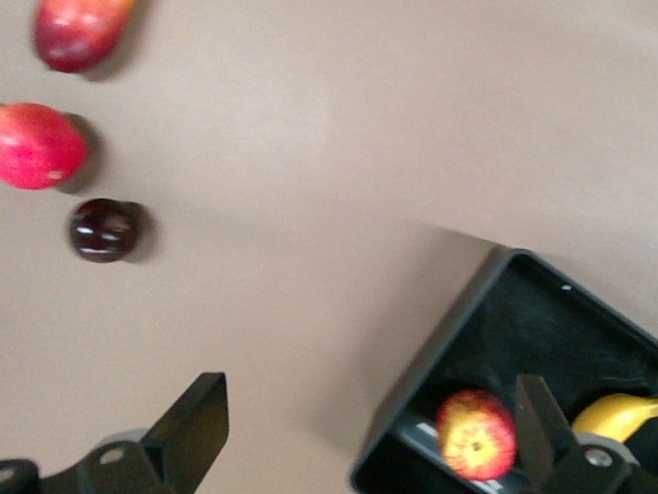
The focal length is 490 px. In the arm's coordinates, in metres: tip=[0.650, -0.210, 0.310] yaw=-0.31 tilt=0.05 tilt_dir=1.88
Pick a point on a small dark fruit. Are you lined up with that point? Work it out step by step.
Small dark fruit: pixel (102, 229)
Going straight down, the gripper lands at: (401, 263)
Error right in the image ≈ -0.268 m
Error up in the image ≈ 0.041 m
Image right, in the arm's axes = (cos(yaw), sin(yaw)) = (cos(-0.31), sin(-0.31)) = (0.952, -0.305)
Image up, in the arm's axes = (-sin(yaw), cos(yaw)) = (0.305, 0.952)
Move = error right × image right + error up × image up = -0.268 × (0.952, -0.305) + 0.041 × (0.305, 0.952) = (-0.243, 0.121) m
Target = tip + move = (0.650, -0.210) + (-0.243, 0.121) = (0.407, -0.089) m
Length of the move = √((-0.243)² + 0.121²) = 0.271 m
Lined up (within 0.02 m)? 0.271 ≥ 0.02, so no
